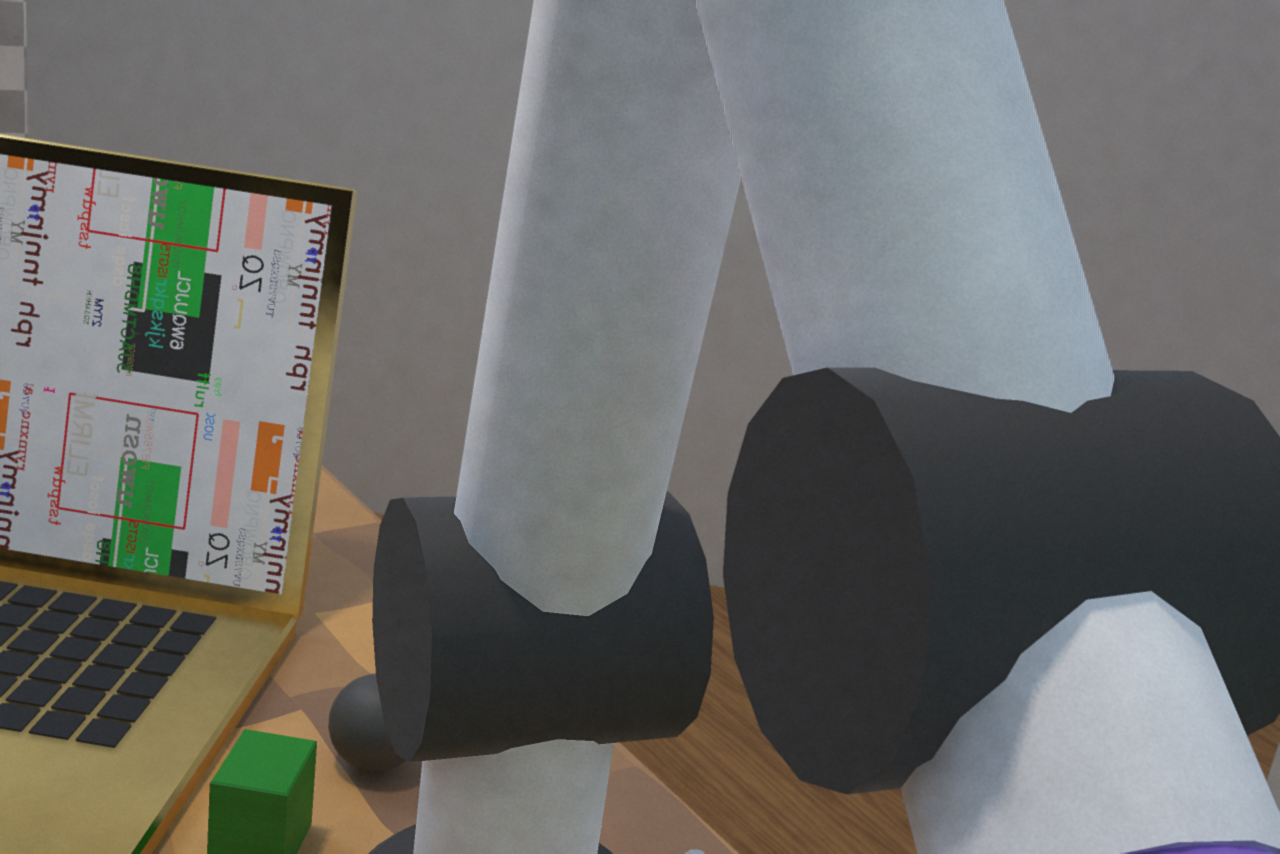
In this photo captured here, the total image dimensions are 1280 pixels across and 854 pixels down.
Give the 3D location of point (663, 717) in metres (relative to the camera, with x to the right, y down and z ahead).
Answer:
(0.007, 0.087, 0.441)

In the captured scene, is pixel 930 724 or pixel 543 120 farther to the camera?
pixel 543 120

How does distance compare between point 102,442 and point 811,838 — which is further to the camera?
point 811,838

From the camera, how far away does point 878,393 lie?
258 mm

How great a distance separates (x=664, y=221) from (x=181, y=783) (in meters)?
0.331

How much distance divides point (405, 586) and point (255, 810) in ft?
0.479

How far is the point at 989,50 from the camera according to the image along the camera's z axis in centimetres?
28.1

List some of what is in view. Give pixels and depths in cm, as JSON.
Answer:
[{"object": "block", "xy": [262, 795], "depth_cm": 52.2}]

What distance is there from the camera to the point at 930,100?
273mm

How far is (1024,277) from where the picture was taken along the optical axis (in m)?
0.270

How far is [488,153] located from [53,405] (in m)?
2.051

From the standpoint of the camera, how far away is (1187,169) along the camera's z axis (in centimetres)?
244.6

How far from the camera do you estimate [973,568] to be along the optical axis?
0.792ft

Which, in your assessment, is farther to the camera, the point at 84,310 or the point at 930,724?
the point at 84,310

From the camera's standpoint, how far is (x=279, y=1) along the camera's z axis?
267.1 cm

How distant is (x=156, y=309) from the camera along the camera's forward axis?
0.683 meters

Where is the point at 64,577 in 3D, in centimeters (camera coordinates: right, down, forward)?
(-27.4, 7.2, 69.9)

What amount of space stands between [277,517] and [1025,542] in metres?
0.502
